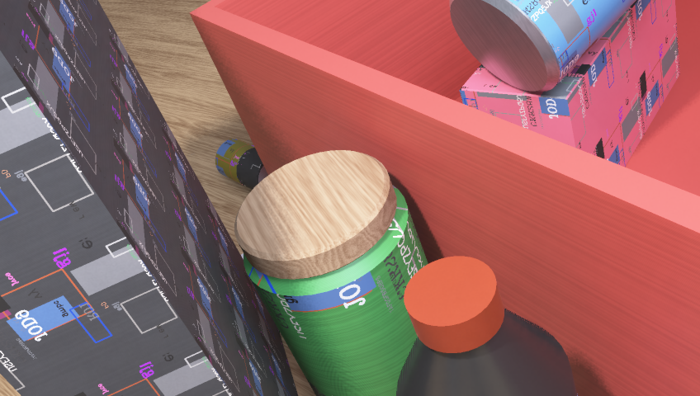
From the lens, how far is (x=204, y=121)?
737mm

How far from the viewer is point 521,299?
33.0 cm

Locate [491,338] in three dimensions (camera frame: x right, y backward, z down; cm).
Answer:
(4.5, -24.1, 4.5)

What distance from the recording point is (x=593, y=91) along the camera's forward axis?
432 millimetres

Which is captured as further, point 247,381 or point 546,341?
point 247,381

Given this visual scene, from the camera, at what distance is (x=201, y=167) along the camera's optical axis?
2.204 feet

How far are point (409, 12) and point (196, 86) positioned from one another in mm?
322

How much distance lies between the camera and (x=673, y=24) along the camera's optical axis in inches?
20.39

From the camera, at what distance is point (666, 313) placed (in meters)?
0.247

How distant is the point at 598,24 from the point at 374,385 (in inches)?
8.32

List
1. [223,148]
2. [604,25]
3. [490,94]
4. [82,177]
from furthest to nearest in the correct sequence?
[223,148], [490,94], [604,25], [82,177]

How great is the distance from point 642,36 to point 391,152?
8.78 inches

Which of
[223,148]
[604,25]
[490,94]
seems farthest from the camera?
[223,148]

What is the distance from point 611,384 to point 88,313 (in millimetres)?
204

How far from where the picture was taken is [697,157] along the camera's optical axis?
47.7 centimetres

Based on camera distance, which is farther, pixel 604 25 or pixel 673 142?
pixel 673 142

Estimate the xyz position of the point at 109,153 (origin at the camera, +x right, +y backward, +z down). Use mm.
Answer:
(-79, -249, -15)

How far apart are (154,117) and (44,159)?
0.171 metres

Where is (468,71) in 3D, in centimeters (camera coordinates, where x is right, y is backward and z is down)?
(9.6, -61.5, -10.3)

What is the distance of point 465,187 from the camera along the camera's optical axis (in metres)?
0.310

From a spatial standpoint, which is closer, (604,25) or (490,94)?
(604,25)

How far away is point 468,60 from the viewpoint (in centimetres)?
61.1

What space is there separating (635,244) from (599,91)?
0.221 m
